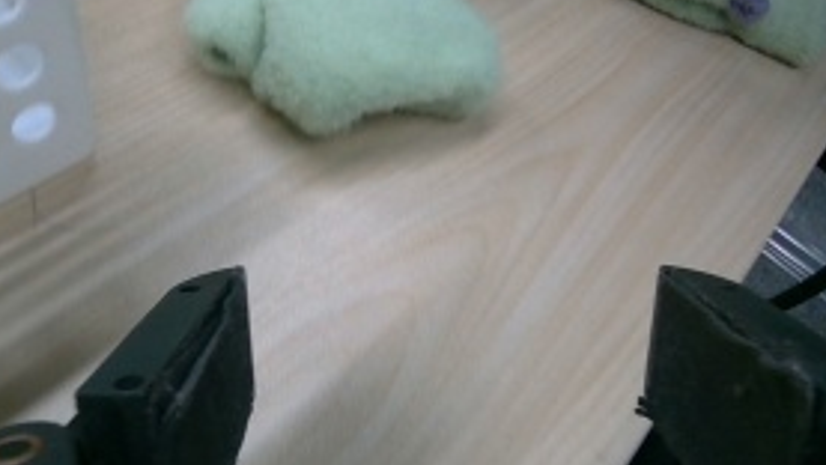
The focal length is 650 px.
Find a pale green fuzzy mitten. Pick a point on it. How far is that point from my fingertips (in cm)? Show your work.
Where the fingertips would meet: pixel (457, 305), depth ≈ 11.4 cm
Pale green fuzzy mitten: pixel (329, 16), depth ≈ 16.6 cm
Forward = object depth - fingertip depth = 16.6 - 11.4 = 5.2 cm
Right of the fingertips ≈ -2.8 cm
Down from the fingertips ≈ -7.1 cm
Straight-line distance = √(forward² + right² + down²) = √(5.2² + (-2.8)² + (-7.1)²) = 9.2 cm
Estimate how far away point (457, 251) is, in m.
0.167
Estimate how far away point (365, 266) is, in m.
0.158
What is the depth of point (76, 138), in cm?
14.2
